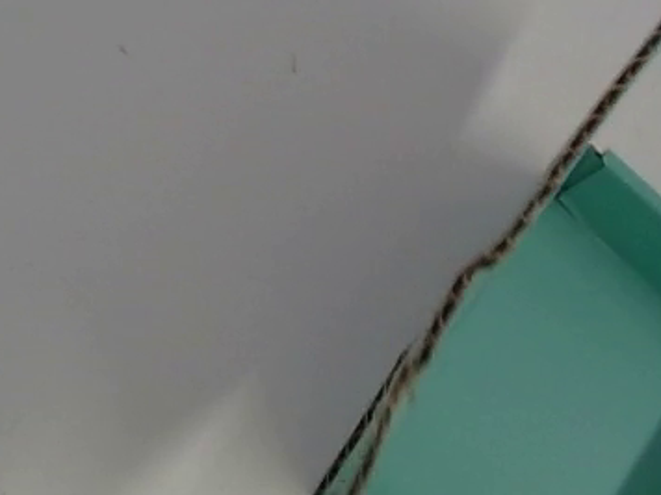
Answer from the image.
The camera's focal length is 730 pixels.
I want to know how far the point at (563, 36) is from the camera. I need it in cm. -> 30.9 centimetres.
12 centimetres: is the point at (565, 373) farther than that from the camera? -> Yes.
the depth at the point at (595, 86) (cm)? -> 30.5 centimetres.
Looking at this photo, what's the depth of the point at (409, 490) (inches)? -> 9.2 inches.
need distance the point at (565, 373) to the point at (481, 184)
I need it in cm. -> 7.7 centimetres.
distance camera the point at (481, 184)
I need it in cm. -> 27.6 centimetres.
